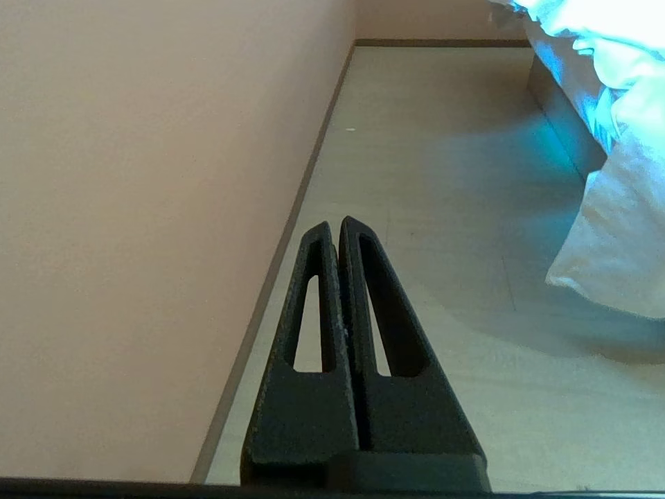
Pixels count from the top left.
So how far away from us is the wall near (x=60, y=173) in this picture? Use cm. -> 35 centimeters.
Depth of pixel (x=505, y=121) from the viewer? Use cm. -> Close to 185 centimeters.
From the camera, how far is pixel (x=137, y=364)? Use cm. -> Approximately 50 centimeters.
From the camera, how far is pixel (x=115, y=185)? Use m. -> It's 0.43 meters away.
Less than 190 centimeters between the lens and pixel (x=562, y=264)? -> Yes.
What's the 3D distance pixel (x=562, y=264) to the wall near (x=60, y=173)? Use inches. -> 31 inches or so.
